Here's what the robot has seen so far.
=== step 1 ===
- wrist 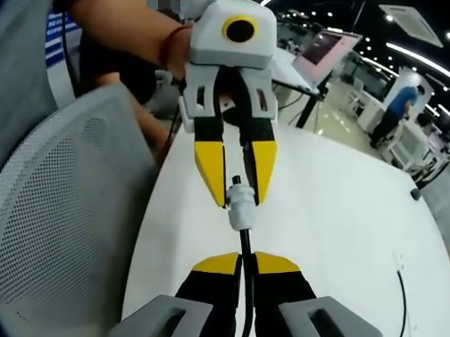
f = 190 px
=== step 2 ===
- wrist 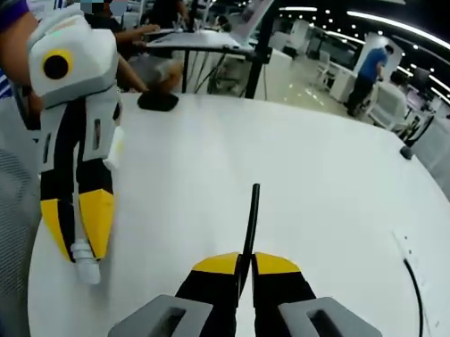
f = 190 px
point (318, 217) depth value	24.9 centimeters
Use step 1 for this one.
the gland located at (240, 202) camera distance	12.7 centimeters
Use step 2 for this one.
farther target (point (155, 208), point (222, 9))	point (222, 9)
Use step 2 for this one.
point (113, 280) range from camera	14.5 centimeters
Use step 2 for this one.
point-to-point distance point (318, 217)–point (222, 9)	576.0 centimeters
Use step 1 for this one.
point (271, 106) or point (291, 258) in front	point (271, 106)
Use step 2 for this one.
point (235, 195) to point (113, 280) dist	19.2 centimeters
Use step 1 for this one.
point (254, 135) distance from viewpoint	14.8 centimeters
